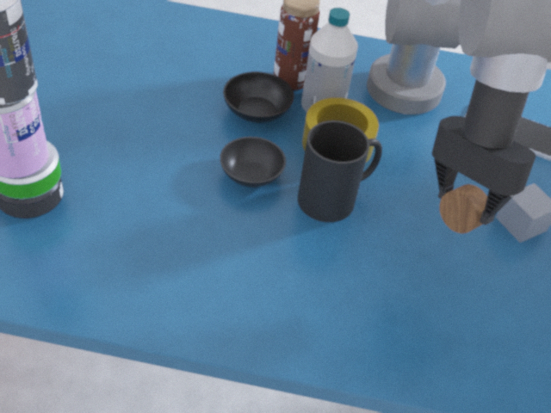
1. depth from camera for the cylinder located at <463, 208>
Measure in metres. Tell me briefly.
0.793 m from the camera.
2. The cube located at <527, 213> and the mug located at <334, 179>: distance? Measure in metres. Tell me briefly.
Close to 0.263 m.
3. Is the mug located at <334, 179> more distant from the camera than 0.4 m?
yes
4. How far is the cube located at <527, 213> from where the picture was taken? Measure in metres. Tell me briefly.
I'd estimate 0.915 m.
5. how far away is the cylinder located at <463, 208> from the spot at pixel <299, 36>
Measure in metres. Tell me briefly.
Around 0.398 m, point to point.
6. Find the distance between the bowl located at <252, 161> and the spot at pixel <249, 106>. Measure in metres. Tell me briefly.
I'd say 0.122 m.
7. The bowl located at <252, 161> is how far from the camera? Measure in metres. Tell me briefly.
Looks like 0.999 m.
